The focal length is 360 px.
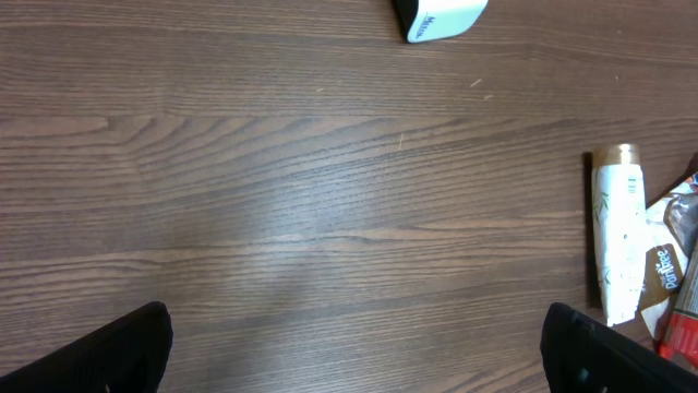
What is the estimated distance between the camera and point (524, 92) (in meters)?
0.444

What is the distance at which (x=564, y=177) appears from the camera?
17.44 inches

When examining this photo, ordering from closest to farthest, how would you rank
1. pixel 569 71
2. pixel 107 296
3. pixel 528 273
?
pixel 107 296, pixel 528 273, pixel 569 71

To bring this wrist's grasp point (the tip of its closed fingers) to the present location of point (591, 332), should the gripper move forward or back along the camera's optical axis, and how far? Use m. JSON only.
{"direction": "back", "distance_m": 0.021}

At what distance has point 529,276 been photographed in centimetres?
41.1

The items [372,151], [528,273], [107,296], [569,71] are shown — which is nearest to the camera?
[107,296]

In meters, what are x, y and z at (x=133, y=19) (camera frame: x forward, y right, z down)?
(0.336, -0.208, -0.171)

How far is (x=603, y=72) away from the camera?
48.5cm

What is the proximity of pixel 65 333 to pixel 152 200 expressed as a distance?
4.99 inches

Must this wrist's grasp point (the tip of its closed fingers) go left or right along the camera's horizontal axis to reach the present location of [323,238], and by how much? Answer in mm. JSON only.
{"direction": "left", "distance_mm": 26}

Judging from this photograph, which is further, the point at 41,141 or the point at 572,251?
the point at 572,251

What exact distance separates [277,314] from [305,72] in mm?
247

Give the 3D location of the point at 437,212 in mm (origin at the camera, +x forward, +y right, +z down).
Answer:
(391, 97, 16)

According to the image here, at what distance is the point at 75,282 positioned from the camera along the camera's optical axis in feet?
0.972

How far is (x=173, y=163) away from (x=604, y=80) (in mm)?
554

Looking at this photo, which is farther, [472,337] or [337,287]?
[472,337]

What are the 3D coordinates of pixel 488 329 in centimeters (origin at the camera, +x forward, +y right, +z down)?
(38.8, 15.2, 14.4)

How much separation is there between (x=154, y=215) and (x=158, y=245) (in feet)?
0.088

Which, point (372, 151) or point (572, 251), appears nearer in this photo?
point (372, 151)

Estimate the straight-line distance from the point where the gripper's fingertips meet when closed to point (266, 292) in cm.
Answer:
25.7

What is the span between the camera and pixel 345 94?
0.381m

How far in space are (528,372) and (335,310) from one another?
0.774 feet

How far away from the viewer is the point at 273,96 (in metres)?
0.361

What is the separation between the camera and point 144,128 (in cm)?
32.6

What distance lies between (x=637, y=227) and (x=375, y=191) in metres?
0.316

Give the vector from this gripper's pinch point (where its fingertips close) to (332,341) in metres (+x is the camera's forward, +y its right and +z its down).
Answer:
(0.248, -0.017, 0.105)

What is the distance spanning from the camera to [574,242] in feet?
1.423
